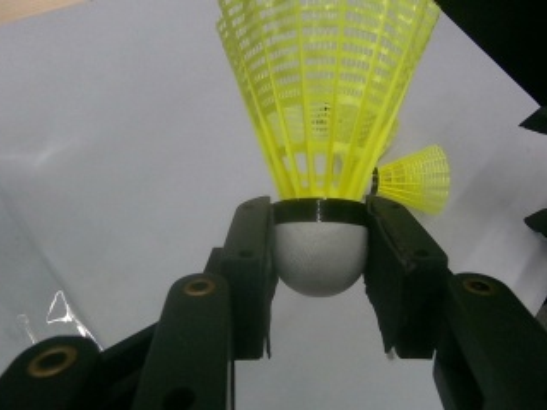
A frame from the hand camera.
[request] Is the cork at pixel (322, 255) in excess of 7 cm from the lens?
(A) No (B) Yes
[reply] (B) Yes
[request] I'm trying to figure out if pixel (24, 43) or the yellow skirt at pixel (322, 94) is closer to the camera. Which?
(A) pixel (24, 43) (B) the yellow skirt at pixel (322, 94)
[reply] (B) the yellow skirt at pixel (322, 94)
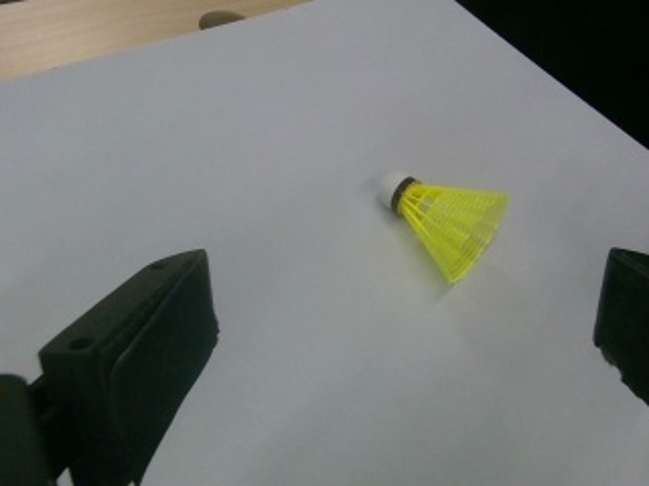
[request] Is pixel (455, 160) in excess of 16 cm from the lens?
(A) No (B) Yes
[reply] (B) Yes
[request] I'm trying to figure out if pixel (260, 466) or the shuttlecock at pixel (447, 217) is closer to the camera. Which?
(A) the shuttlecock at pixel (447, 217) (B) pixel (260, 466)
[reply] (B) pixel (260, 466)
